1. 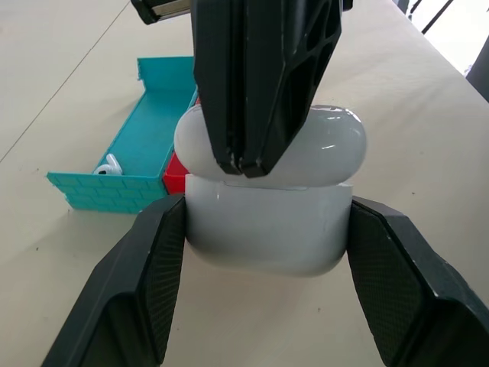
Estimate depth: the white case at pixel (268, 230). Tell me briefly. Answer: Around 3.3 inches.
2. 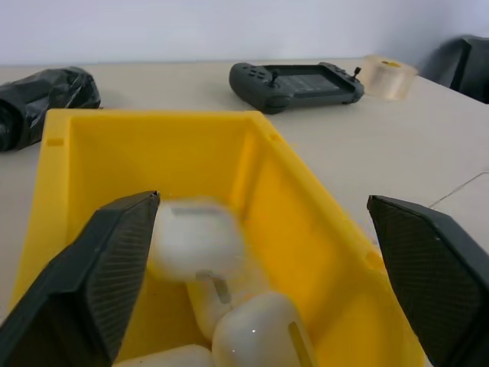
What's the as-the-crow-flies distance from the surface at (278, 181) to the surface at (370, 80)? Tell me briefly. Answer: Around 22.3 inches, point to point.
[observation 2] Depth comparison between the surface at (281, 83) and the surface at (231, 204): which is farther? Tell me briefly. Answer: The more distant is the surface at (281, 83).
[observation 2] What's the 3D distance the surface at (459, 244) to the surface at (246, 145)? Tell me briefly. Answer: Looks like 6.3 inches.
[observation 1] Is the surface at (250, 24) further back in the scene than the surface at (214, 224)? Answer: No.
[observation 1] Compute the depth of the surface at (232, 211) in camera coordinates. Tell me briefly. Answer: Approximately 3.4 inches.
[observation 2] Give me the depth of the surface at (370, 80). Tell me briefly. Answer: The depth is 25.2 inches.
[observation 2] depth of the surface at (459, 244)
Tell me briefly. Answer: Looks like 2.5 inches.
